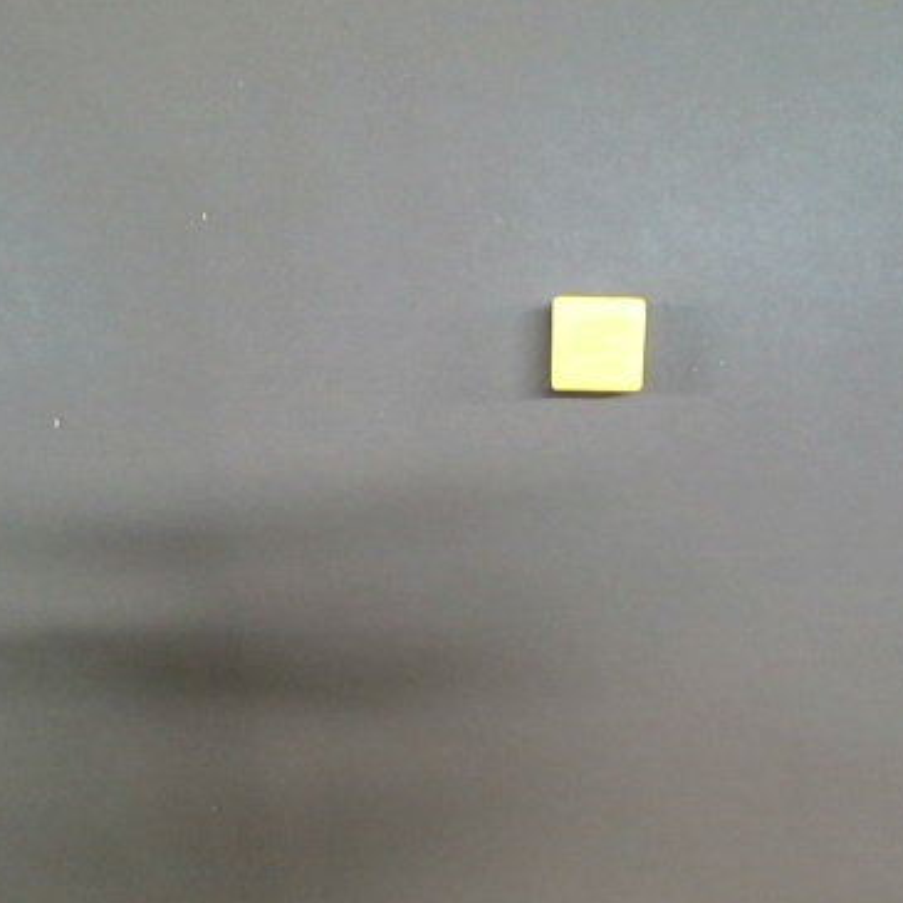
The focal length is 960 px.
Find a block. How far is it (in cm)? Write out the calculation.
Position in the image: (597, 342)
Edge pixels: (596, 397), (599, 295)
Size in pixels = sqrt((599 - 596)^2 + (397 - 295)^2) = 102 px
True size: about 5.4 cm
Depth = focal length * true size / size in pixels = 960 * 5.4 / 102 = 50.8 cm
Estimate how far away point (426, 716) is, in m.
0.626
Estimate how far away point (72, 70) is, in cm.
53.5
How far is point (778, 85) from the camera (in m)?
0.532
